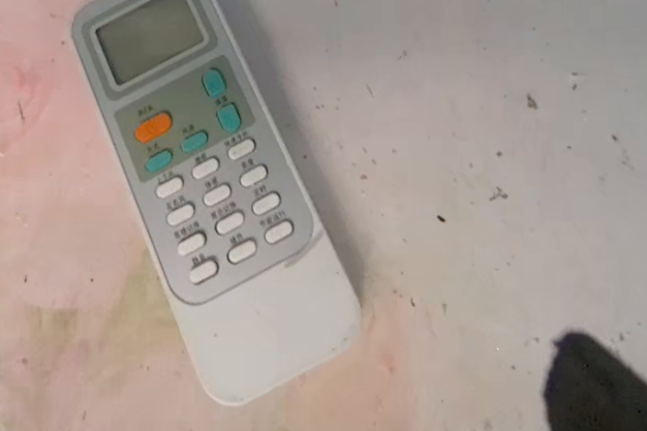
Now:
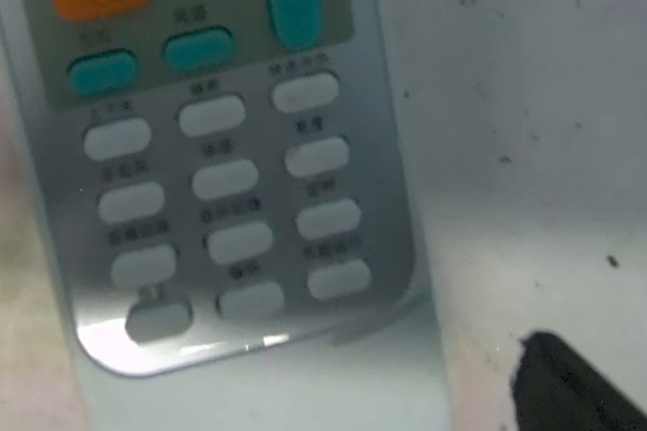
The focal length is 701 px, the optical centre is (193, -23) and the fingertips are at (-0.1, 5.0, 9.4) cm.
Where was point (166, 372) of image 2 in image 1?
[212, 298]
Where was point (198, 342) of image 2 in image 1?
[223, 279]
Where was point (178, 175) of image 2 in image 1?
[197, 198]
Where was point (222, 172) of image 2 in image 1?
[215, 192]
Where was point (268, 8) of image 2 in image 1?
[218, 118]
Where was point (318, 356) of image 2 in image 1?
[281, 274]
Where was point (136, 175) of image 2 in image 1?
[181, 203]
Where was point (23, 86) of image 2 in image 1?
[129, 175]
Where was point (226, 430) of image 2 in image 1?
[247, 324]
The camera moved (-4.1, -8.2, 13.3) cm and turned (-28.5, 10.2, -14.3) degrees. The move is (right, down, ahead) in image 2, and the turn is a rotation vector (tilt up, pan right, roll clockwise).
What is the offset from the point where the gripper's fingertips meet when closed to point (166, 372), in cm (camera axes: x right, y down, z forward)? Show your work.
Same point in image 1: (212, 298)
Lens distortion: small
With the camera's turn undone = (212, 298) rotated by (28.5, -10.2, 14.3) degrees = (56, -86)
Parallax in y = -86 - 372 = -458 px
Pixels from centre = -86 - (-23) = -63 px
Depth = (focal length · move down - pixels from centre · move ahead) / parallax = (701 · (-8.2) - (-63) · 13.3) / (-458) = (-5748.2 - (-837.9)) / (-458) = -4910.3 / (-458) = 10.7 cm
Right of the camera ≈ -0.4 cm
Down from the camera ≈ 5.6 cm
From the fingertips = (right, down, depth) - fingertips = (-0.4, 5.6, 10.7) - (-0.1, 5.0, 9.4) = (-0.3, 0.6, 1.3) cm
Is that point where the fingertips would close? maybe
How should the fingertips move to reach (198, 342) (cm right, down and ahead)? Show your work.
Same point in image 1: (223, 279)
Lens distortion: small
With the camera's turn undone = (223, 279) rotated by (28.5, -10.2, 14.3) degrees = (70, -100)
Parallax in y = -100 - 342 = -442 px
Pixels from centre = -100 - (-23) = -77 px
Depth = (focal length · move down - pixels from centre · move ahead) / parallax = (701 · (-8.2) - (-77) · 13.3) / (-442) = (-5748.2 - (-1024.1)) / (-442) = -4724.1 / (-442) = 10.7 cm
Right of the camera ≈ 0.1 cm
Down from the camera ≈ 5.2 cm
From the fingertips = (right, down, depth) - fingertips = (0.1, 5.2, 10.7) - (-0.1, 5.0, 9.4) = (0.2, 0.2, 1.3) cm
Is that point where the fingertips would close? maybe
